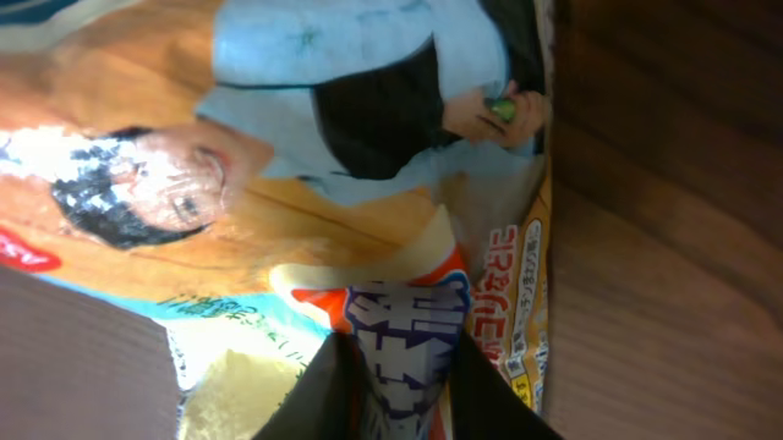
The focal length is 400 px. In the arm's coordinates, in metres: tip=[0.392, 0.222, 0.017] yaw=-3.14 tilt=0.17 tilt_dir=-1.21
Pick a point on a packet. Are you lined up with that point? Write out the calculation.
Packet: pixel (275, 159)
Spot straight below the gripper: (387, 363)
Offset right in the picture ≈ -0.015 m
Offset up in the picture ≈ 0.052 m
Picture right, in the arm's axes = (cos(yaw), sin(yaw)) = (cos(-3.14), sin(-3.14)) = (-1.000, -0.002)
Picture up, in the arm's axes = (-sin(yaw), cos(yaw)) = (0.002, -1.000)
Move = offset right × picture right + offset up × picture up = -0.015 × (-1.000, -0.002) + 0.052 × (0.002, -1.000) = (0.015, -0.052) m
Goal = tip + move = (0.392, 0.222) + (0.015, -0.052) = (0.407, 0.170) m
Length of the move = √(0.015² + (-0.052)²) = 0.054 m
Lined up (within 0.02 m)? 0.054 ≥ 0.02, so no
